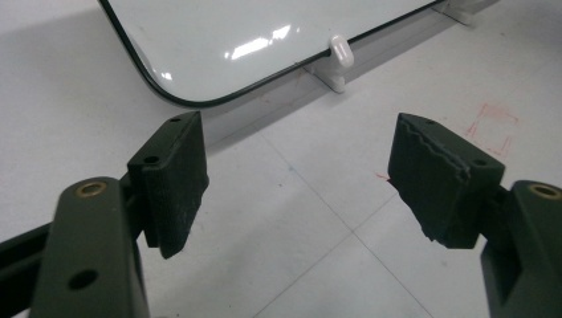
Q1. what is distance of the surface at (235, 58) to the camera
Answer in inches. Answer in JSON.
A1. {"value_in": 6.4}

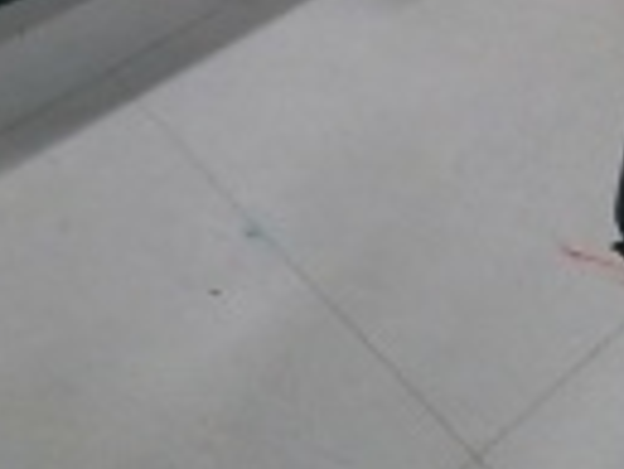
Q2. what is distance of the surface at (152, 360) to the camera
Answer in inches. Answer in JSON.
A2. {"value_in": 6.3}

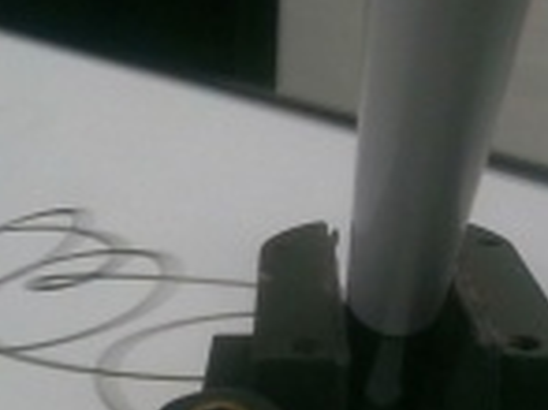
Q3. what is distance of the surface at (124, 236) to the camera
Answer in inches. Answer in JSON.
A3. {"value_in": 6.2}

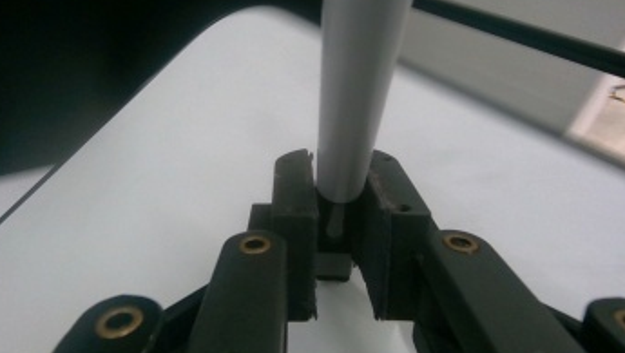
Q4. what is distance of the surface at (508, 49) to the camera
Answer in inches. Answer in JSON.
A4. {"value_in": 51.5}

